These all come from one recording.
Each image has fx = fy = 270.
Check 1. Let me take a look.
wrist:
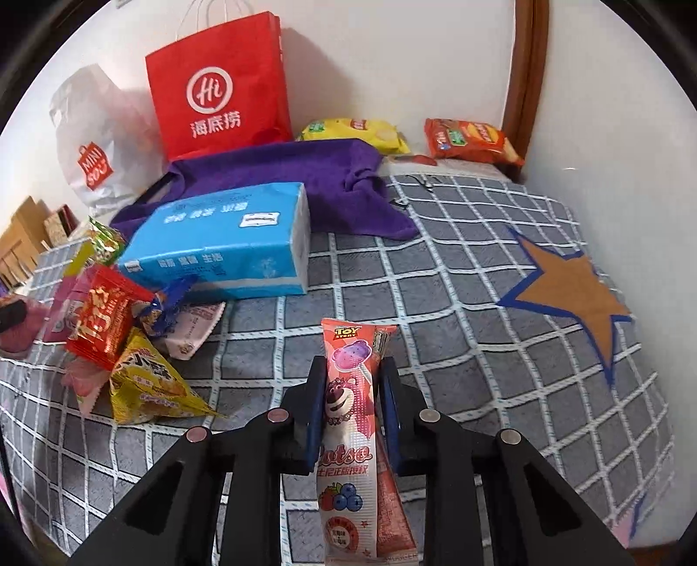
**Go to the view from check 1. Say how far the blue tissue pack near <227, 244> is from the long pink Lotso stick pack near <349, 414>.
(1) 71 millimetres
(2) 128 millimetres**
(2) 128 millimetres

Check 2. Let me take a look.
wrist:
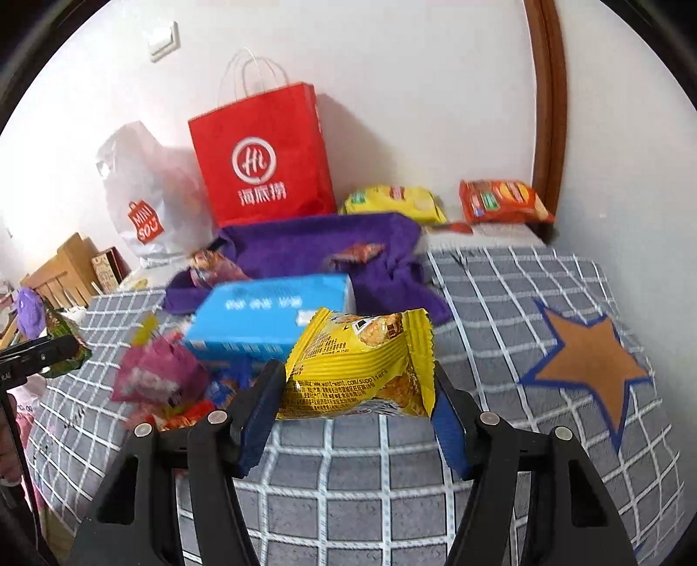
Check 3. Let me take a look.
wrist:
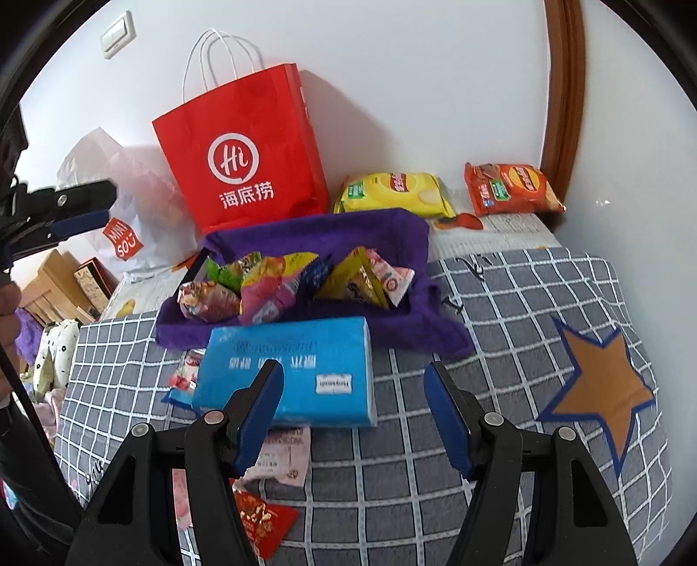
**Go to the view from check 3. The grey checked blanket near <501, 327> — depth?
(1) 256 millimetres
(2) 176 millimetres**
(1) 256 millimetres

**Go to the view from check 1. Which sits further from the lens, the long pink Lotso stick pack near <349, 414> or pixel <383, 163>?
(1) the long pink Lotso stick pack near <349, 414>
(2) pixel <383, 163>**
(2) pixel <383, 163>

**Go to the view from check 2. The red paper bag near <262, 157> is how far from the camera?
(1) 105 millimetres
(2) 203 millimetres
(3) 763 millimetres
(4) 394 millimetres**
(4) 394 millimetres

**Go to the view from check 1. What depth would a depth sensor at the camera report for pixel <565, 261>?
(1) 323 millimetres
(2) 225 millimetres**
(2) 225 millimetres

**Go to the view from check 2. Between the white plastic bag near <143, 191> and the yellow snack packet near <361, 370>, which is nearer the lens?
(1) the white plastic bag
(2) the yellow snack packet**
(2) the yellow snack packet

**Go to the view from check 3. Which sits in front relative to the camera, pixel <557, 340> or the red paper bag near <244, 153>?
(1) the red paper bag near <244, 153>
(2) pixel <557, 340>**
(2) pixel <557, 340>

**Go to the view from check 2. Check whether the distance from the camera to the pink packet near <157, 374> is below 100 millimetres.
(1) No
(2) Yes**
(1) No

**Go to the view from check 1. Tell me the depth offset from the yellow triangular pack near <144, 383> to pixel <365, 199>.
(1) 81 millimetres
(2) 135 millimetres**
(2) 135 millimetres

